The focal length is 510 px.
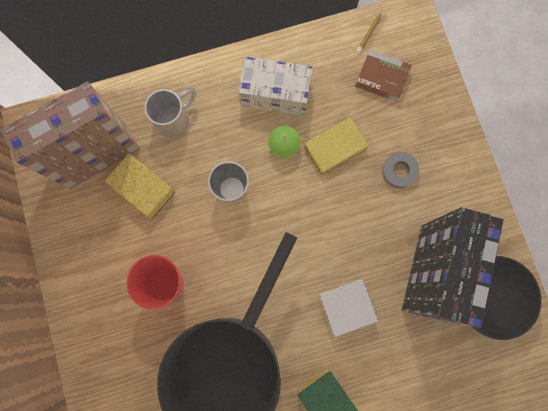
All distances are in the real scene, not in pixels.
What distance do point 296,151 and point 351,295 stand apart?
0.288m

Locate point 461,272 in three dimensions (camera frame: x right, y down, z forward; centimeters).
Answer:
(27.5, 9.9, 75.0)

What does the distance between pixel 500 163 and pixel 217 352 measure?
133.0 cm

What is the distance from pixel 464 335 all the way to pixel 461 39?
52.15 inches

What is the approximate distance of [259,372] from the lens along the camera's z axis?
933 millimetres

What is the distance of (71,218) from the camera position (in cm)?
98.6

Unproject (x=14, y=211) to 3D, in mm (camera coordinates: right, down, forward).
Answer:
(-483, 10, 951)

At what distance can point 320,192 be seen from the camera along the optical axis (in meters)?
0.992

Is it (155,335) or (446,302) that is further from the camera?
(155,335)

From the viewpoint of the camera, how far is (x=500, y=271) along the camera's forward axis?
0.953 m

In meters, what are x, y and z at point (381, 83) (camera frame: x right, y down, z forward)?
(0.211, -0.239, 1.002)

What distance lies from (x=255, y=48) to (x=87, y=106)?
386 millimetres

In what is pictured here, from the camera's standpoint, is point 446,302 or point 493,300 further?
point 493,300

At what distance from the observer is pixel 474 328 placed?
90.5cm

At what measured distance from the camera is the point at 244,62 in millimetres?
963

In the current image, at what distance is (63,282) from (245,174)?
40.2cm

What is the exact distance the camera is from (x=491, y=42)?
1.894 m

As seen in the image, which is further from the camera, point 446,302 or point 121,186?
point 121,186

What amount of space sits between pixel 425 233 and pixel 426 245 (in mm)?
35

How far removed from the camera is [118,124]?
2.906ft

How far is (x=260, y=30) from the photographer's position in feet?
5.095
